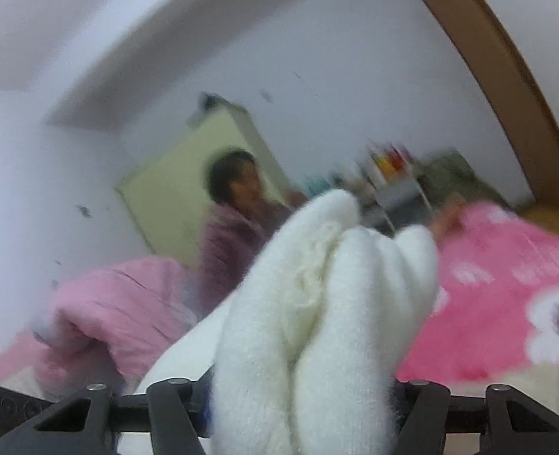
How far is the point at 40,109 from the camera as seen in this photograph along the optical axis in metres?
2.164

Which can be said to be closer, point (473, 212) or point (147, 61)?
point (473, 212)

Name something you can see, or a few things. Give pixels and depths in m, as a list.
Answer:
- person (236, 203): 1.351 m
- rolled pale pink quilt (116, 312): 1.164 m
- bright pink patterned blanket (524, 293): 0.607 m

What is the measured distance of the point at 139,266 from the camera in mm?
1550

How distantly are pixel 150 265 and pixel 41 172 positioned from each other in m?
1.195

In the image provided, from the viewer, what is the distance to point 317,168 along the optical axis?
2.635m

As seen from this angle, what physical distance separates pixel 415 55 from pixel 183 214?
199.0 cm

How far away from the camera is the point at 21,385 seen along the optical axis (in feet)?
3.964

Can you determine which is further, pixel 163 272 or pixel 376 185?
pixel 376 185

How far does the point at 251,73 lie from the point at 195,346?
2810mm

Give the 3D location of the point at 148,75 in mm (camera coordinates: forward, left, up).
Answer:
(2837, 1094, 1294)

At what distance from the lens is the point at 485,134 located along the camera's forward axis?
7.529 ft

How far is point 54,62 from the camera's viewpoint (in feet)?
6.810

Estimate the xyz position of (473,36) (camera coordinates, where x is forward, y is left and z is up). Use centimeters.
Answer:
(181.9, -113.1, 119.0)

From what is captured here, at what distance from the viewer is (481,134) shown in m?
2.302

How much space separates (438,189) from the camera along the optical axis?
6.923 ft

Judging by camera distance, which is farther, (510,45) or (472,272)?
(510,45)

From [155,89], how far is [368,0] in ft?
5.916
